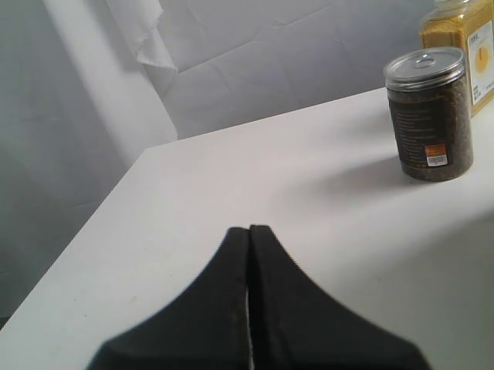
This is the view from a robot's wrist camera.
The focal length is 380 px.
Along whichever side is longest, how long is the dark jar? 0.134 metres
